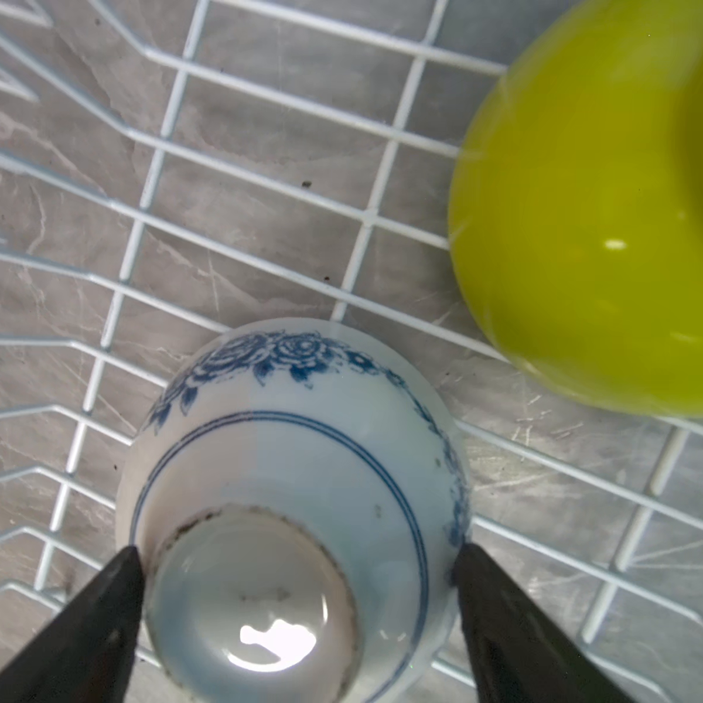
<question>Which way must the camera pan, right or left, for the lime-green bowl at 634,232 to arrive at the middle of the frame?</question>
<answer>right</answer>
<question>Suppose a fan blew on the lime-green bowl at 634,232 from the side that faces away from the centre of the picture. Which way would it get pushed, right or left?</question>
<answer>left</answer>
